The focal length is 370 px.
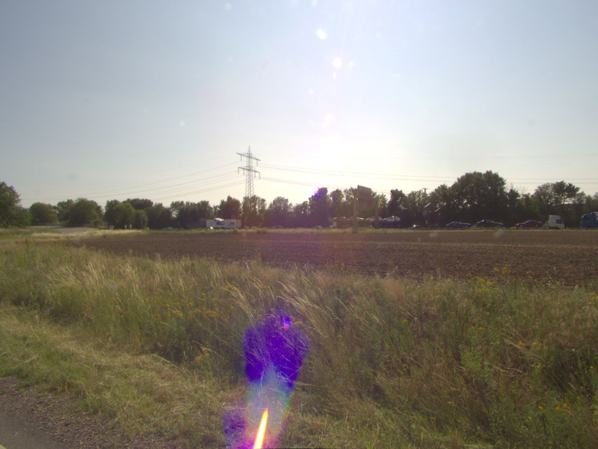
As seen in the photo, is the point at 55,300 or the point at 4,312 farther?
the point at 55,300

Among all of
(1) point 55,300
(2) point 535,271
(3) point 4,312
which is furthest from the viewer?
(2) point 535,271

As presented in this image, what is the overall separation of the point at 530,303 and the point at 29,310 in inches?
354

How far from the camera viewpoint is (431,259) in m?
12.9

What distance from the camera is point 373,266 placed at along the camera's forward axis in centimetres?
1131

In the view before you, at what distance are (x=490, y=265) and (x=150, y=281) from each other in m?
9.44

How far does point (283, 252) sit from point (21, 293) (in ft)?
31.9

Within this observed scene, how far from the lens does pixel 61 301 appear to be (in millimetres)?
7588

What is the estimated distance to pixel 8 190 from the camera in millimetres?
76693

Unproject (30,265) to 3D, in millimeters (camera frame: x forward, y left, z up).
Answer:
(10916, 8011, -1180)

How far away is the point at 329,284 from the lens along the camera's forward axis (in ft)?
22.7

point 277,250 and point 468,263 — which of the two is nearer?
point 468,263

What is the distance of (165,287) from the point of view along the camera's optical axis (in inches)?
270

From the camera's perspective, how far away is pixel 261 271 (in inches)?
309

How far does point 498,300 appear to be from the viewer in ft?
17.2

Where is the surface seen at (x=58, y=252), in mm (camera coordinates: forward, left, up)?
(12360, 8133, -918)

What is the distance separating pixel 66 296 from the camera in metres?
7.39

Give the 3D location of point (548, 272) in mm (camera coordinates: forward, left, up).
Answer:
(9652, -6585, -1206)

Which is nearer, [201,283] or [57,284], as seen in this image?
[201,283]

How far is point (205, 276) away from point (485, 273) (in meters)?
7.10

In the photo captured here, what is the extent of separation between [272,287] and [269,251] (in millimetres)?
10335

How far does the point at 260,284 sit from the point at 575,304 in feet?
16.9

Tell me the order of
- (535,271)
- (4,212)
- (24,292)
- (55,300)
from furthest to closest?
(4,212) > (535,271) > (24,292) > (55,300)
